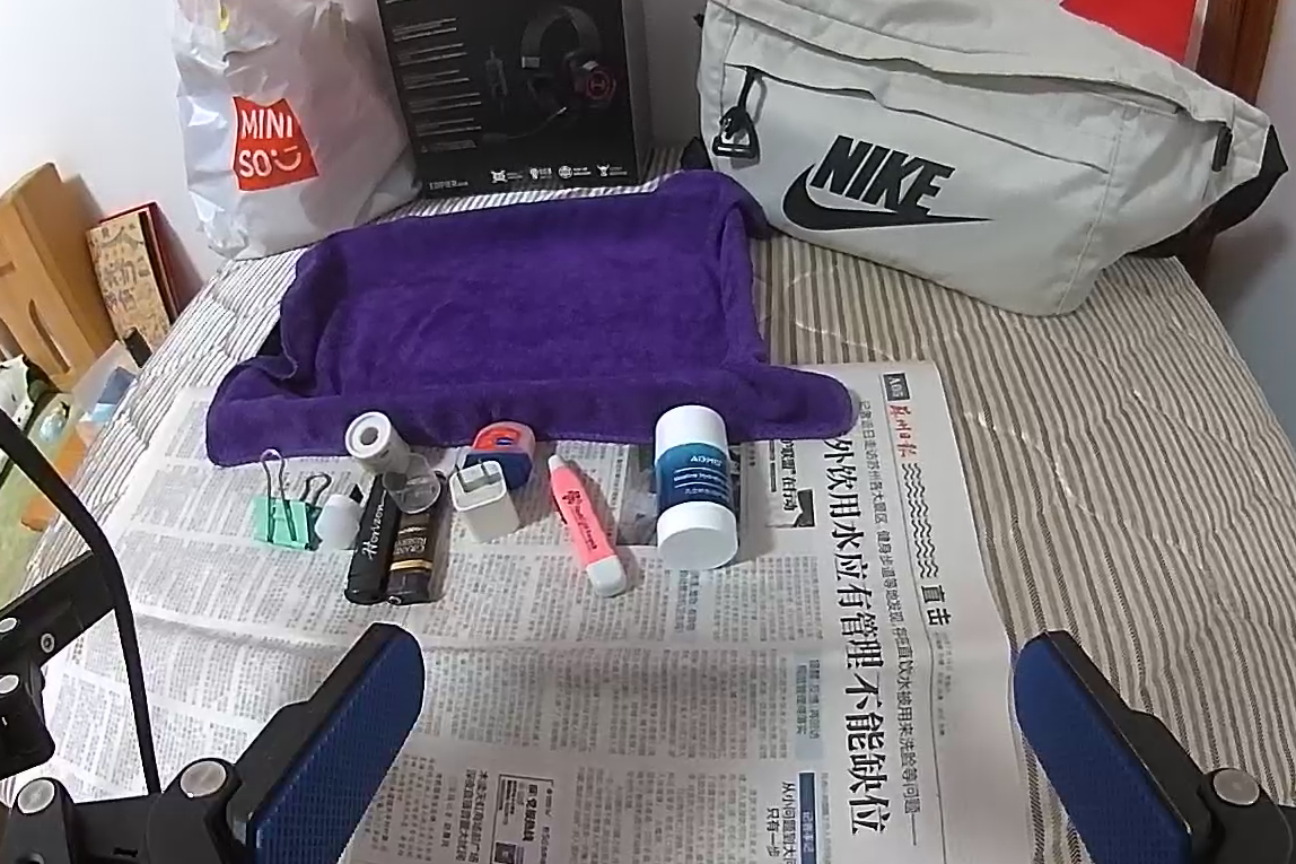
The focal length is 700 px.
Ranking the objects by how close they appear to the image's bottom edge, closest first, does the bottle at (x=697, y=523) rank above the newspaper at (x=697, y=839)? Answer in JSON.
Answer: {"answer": "no"}
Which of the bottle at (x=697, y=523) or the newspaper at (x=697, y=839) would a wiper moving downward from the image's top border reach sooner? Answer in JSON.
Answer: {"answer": "the bottle"}
